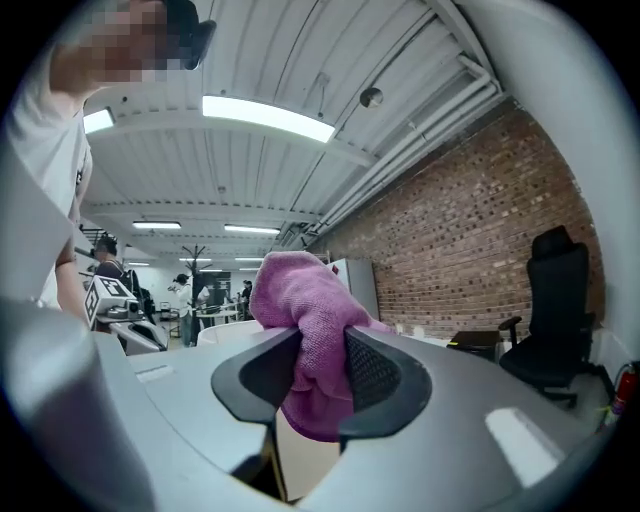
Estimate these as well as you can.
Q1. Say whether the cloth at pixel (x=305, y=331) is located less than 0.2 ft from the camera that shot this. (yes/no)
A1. no

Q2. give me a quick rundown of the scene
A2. Fisheye view inside a bright workspace with a white ceiling, strip lights and a brick wall on the right. Dark gripper jaws are holding a purple cloth in the foreground, with a black office chair off to the right. A person in a white top stands close on the left, and more people are visible farther back.

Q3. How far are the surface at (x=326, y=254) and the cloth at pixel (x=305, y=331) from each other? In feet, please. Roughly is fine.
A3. 11 ft

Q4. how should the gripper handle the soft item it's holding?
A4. Keep a firm, steady pinch on the bunched fabric and lift slowly so the loose folds don't slip or snag.

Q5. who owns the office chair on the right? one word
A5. Unknown

